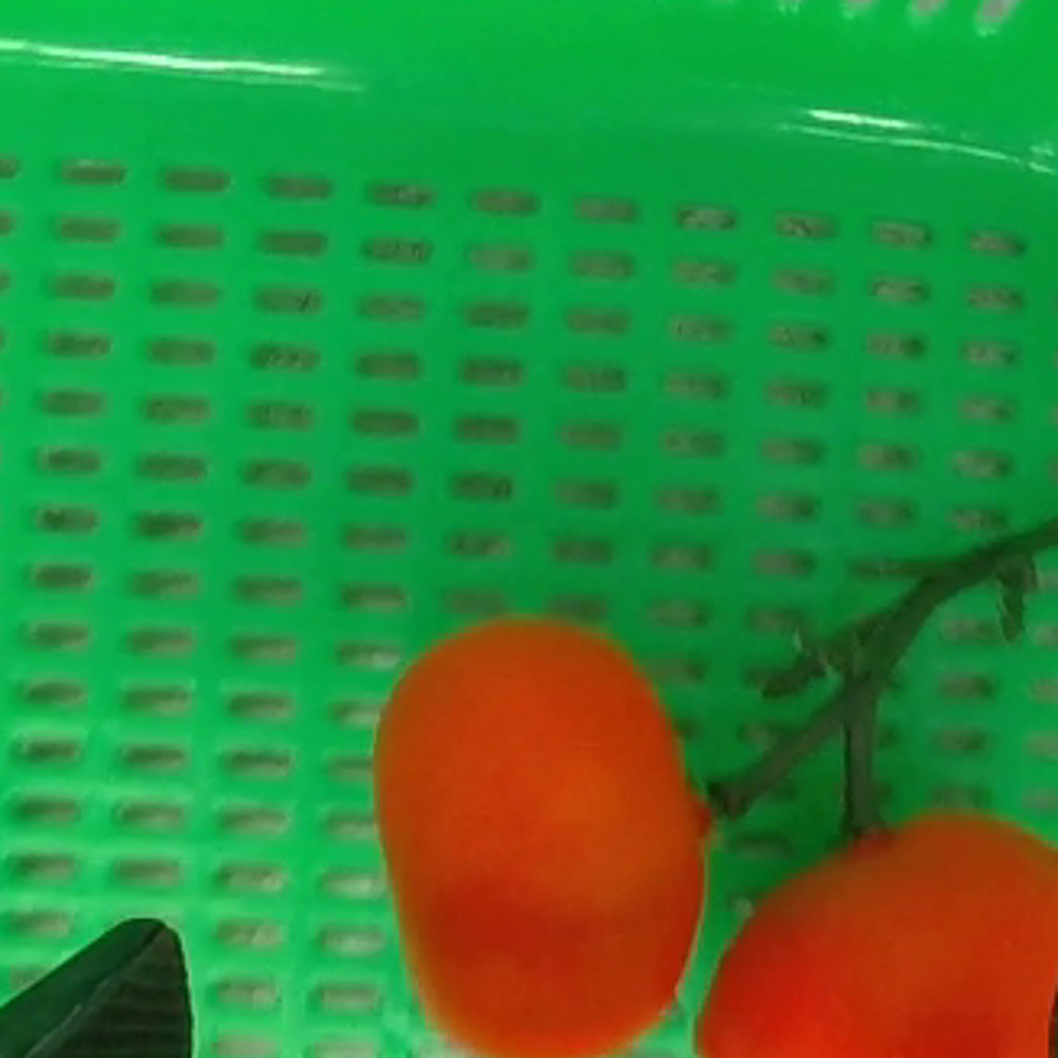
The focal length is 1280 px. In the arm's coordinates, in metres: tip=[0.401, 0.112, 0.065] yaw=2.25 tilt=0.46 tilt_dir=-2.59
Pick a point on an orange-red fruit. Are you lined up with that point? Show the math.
Orange-red fruit: pixel (540, 816)
Where the gripper would land: (608, 920)
Offset right in the picture ≈ -0.006 m
Offset up in the picture ≈ 0.009 m
Picture right, in the arm's axes = (cos(yaw), sin(yaw)) = (cos(2.25), sin(2.25)) = (-0.628, 0.778)
Picture up, in the arm's axes = (-sin(yaw), cos(yaw)) = (-0.778, -0.628)
Move = offset right × picture right + offset up × picture up = -0.006 × (-0.628, 0.778) + 0.009 × (-0.778, -0.628) = (-0.003, -0.010) m
New position = tip + move = (0.401, 0.112) + (-0.003, -0.010) = (0.398, 0.102) m
Distance to move = √((-0.003)² + (-0.010)²) = 0.010 m
Lined up (within 0.02 m)? 0.010 < 0.02, so yes
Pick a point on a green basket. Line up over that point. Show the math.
Green basket: pixel (186, 222)
Where the gripper would land: (608, 920)
Offset right in the picture ≈ -0.044 m
Offset up in the picture ≈ 0.069 m
Picture right, in the arm's axes = (cos(yaw), sin(yaw)) = (cos(2.25), sin(2.25)) = (-0.628, 0.778)
Picture up, in the arm's axes = (-sin(yaw), cos(yaw)) = (-0.778, -0.628)
Move = offset right × picture right + offset up × picture up = -0.044 × (-0.628, 0.778) + 0.069 × (-0.778, -0.628) = (-0.026, -0.078) m
New position = tip + move = (0.401, 0.112) + (-0.026, -0.078) = (0.375, 0.034) m
Distance to move = √((-0.026)² + (-0.078)²) = 0.082 m
Lined up before the move (within 0.02 m)? 0.082 ≥ 0.02, so no
